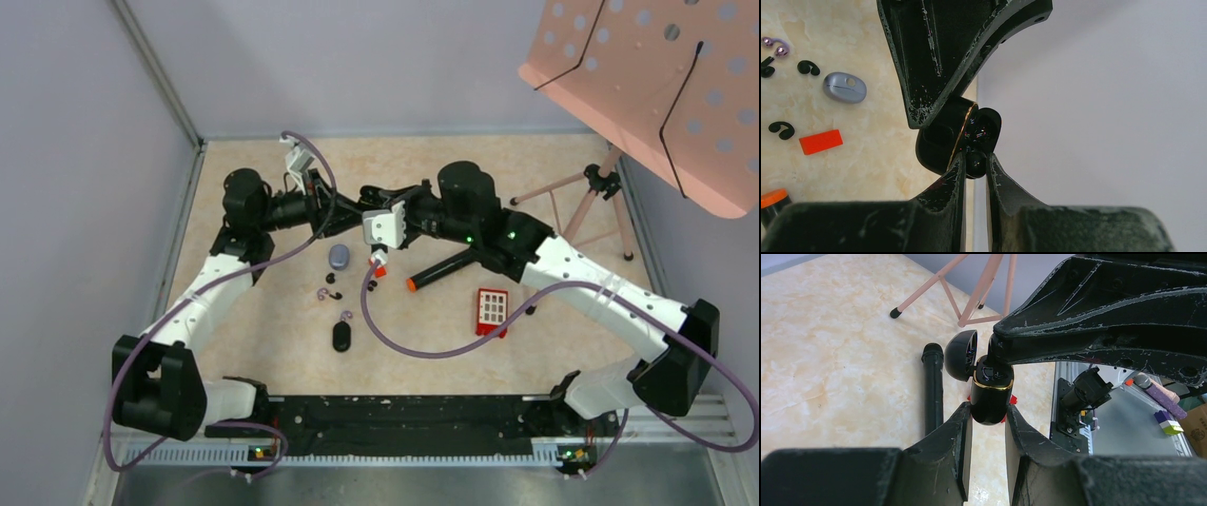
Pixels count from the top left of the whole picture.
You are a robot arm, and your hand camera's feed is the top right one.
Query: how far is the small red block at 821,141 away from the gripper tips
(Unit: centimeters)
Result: Around 30.5 centimetres.
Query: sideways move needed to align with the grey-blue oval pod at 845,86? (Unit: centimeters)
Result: 21.5 centimetres to the left.
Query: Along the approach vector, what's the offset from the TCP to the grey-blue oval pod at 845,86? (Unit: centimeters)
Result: Around 19.9 centimetres.
